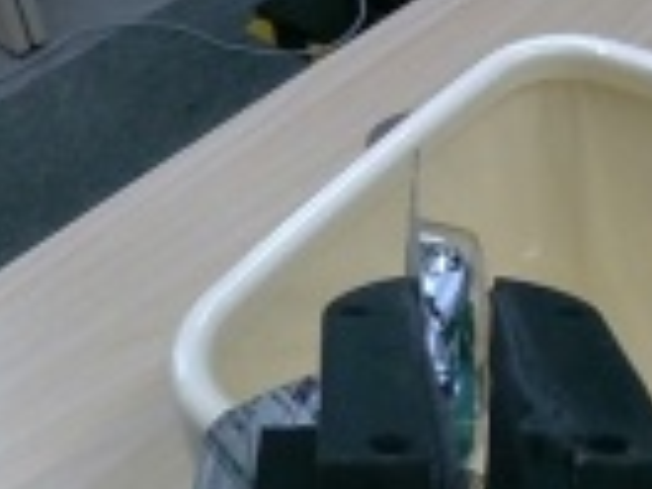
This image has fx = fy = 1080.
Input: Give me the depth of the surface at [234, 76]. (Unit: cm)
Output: 166.7 cm.
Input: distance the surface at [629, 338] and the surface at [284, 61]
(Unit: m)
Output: 1.400 m.
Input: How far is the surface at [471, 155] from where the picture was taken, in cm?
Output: 28.4 cm.
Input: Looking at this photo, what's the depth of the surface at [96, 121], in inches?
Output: 63.7 in.
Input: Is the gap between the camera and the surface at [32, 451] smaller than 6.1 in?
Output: No.
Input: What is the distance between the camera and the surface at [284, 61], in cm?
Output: 168.5 cm.
